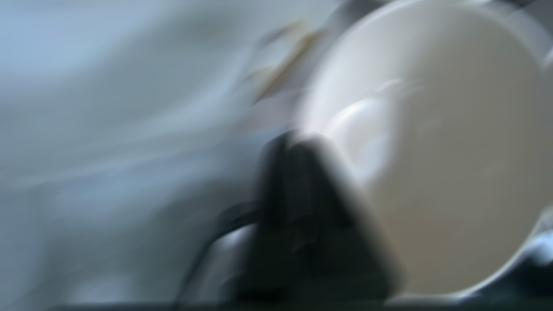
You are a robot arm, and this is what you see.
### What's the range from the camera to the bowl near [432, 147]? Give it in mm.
The bowl near [432, 147] sits about 179 millimeters away.

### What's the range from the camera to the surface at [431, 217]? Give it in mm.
173 millimeters from the camera.

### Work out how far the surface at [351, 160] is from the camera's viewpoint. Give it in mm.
Somewhere near 179 millimeters.

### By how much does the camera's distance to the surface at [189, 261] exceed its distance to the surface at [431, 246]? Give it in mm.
Something like 674 millimeters.

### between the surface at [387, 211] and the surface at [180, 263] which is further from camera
That's the surface at [180, 263].

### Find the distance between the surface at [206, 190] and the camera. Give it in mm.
Approximately 879 millimeters.

